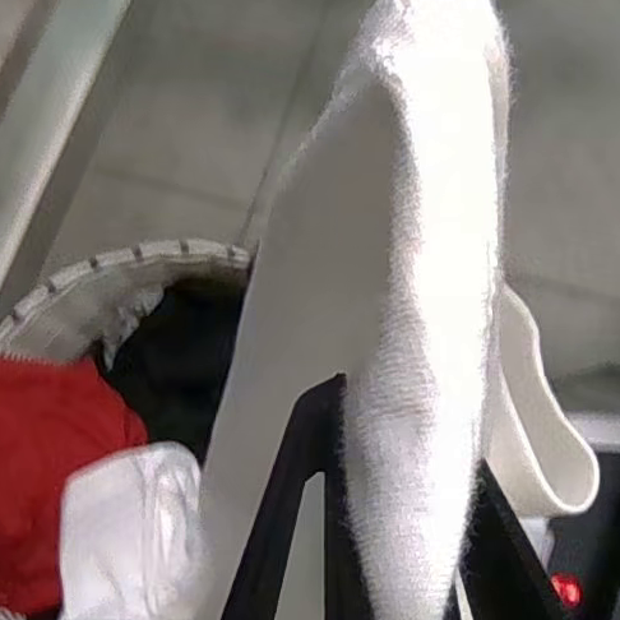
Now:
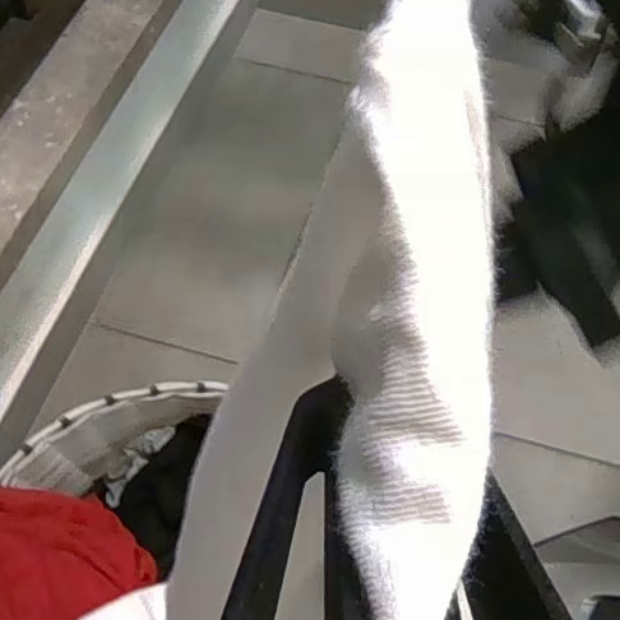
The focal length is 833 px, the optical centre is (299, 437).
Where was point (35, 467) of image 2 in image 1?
[29, 333]
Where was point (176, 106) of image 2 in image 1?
out of view
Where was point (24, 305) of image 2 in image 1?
[16, 156]
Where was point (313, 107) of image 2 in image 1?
out of view
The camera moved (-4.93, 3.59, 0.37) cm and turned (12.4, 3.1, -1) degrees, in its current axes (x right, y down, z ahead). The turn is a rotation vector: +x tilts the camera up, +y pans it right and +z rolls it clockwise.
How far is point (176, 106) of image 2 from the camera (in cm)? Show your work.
Same point in image 1: out of view, so can't triangulate
Estimated depth: about 125.2 cm
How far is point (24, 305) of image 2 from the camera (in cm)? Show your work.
Same point in image 1: (16, 156)
Lens distortion: small
With the camera's turn undone = (16, 156) rotated by (-12.4, -3.1, 1) degrees = (-17, 337)
Shift in x = -17 - 24 = -41 px
Pixels from centre = -17 - 299 = -316 px
Depth = (focal length * move right - pixels from centre * move ahead) / shift = (833 * (-4.93) - (-316) * 0.37) / (-41) = (-4106.69 - (-116.92)) / (-41) = -3989.77 / (-41) = 97.3 cm
